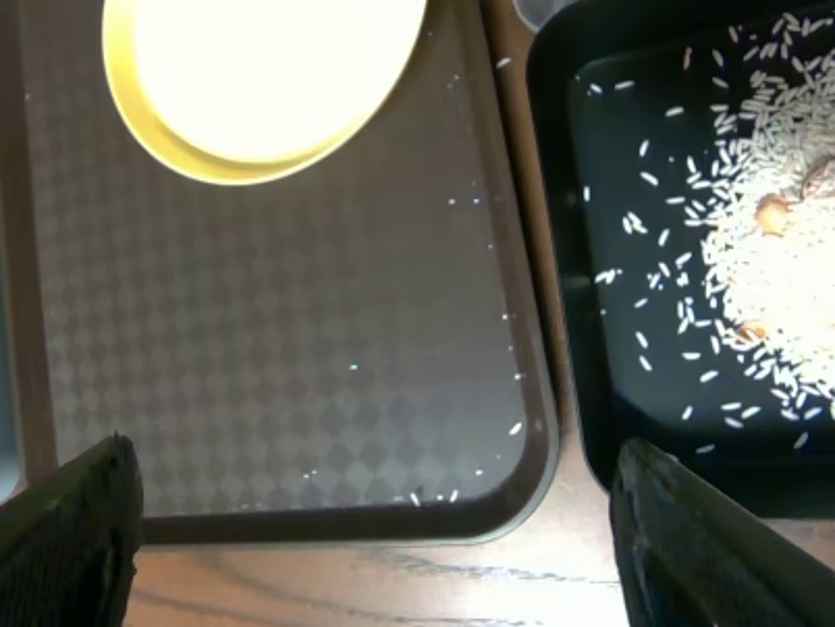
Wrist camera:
the brown tray near <283, 326> L/R of the gripper = left
the black tray near <620, 36> alignment move from the tool axis = right by 98 mm and up by 38 mm
the brown tray near <283, 326> distance along gripper axis = 213 mm
the black tray near <620, 36> depth from viewpoint = 264 mm
